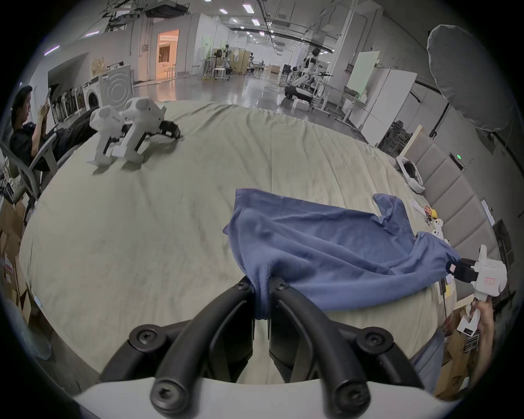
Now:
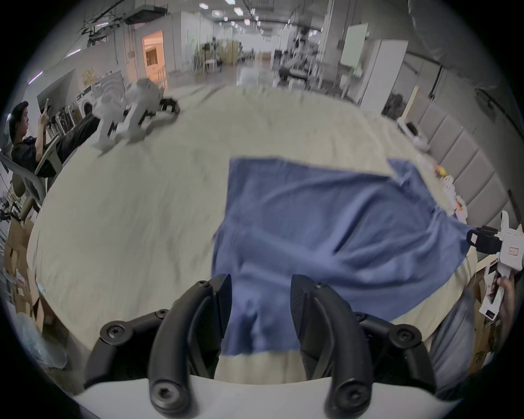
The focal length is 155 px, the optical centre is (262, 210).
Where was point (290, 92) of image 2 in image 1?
[294, 122]
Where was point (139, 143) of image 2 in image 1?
[135, 171]
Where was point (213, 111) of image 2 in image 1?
[214, 142]
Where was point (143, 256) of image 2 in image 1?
[144, 305]
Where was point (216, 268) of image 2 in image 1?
hidden
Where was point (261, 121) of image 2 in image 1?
[262, 163]
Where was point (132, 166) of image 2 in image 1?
[127, 199]
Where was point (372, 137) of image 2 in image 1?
[369, 182]
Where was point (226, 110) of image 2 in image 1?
[228, 142]
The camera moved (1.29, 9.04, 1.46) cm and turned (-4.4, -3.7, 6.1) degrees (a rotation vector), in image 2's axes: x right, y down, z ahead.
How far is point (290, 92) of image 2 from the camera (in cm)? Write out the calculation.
In image 1: (294, 122)
Lens distortion: too large to triangulate
Depth ≈ 66.9 cm
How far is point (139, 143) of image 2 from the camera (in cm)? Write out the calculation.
In image 1: (135, 171)
Lens distortion: too large to triangulate
Depth ≈ 33.0 cm
